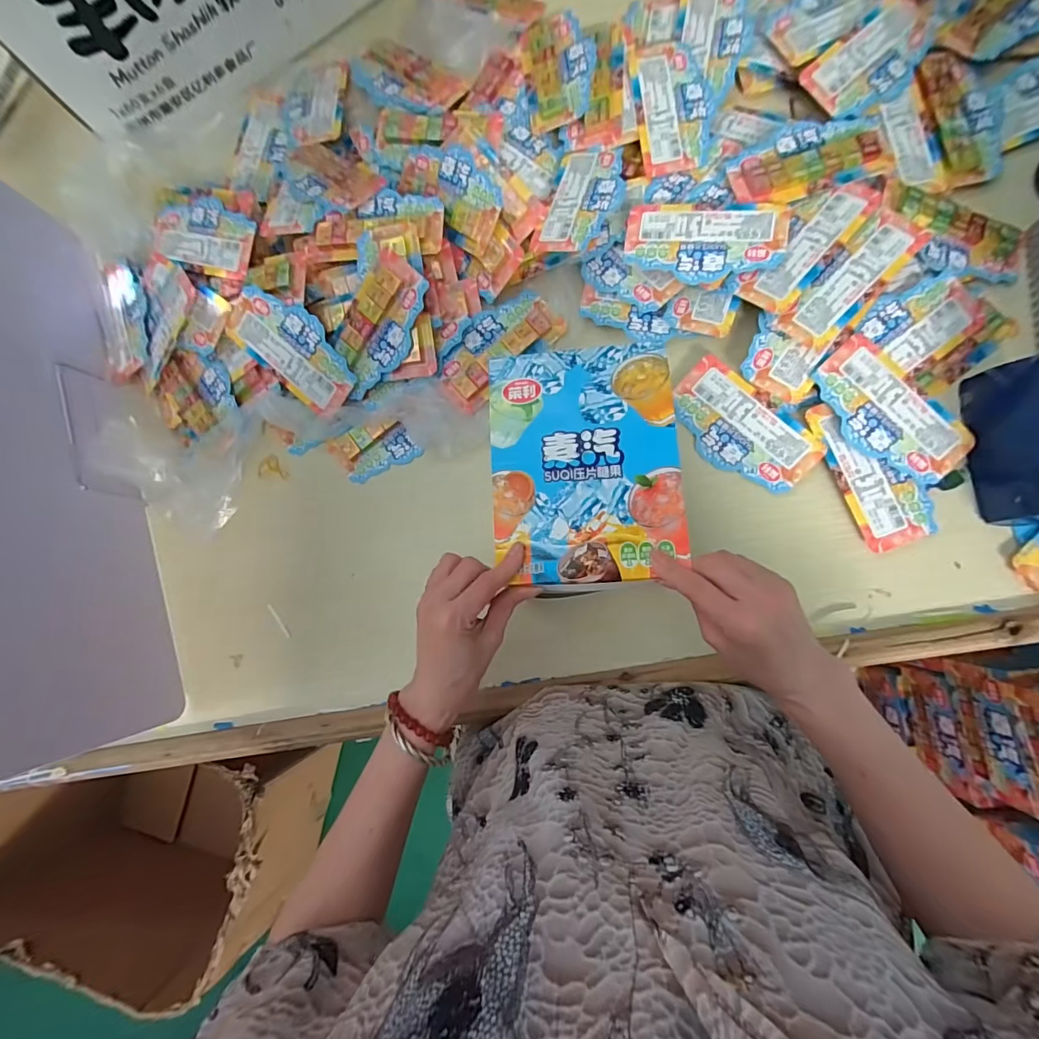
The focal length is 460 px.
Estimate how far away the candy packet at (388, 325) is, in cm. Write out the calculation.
Opposite edges: (411, 264), (349, 399)
Actual span ≈ 15.2 cm
Span in pixels = sqrt((411 - 349)^2 + (399 - 264)^2) = 149 px
Depth = focal length * actual span / span in pixels = 460 * 15.2 / 149 = 46.9 cm
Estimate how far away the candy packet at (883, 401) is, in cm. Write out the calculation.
Opposite edges: (827, 358), (954, 471)
Actual span ≈ 15.8 cm
Span in pixels = sqrt((954 - 827)^2 + (471 - 358)^2) = 170 px
Depth = focal length * actual span / span in pixels = 460 * 15.8 / 170 = 42.8 cm
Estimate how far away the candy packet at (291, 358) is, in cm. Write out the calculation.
Opposite edges: (239, 297), (347, 397)
Actual span ≈ 15.6 cm
Span in pixels = sqrt((347 - 239)^2 + (397 - 297)^2) = 147 px
Depth = focal length * actual span / span in pixels = 460 * 15.6 / 147 = 48.8 cm
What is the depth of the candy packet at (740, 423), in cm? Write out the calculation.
Opposite edges: (679, 382), (801, 479)
Actual span ≈ 15.4 cm
Span in pixels = sqrt((801 - 679)^2 + (479 - 382)^2) = 156 px
Depth = focal length * actual span / span in pixels = 460 * 15.4 / 156 = 45.4 cm
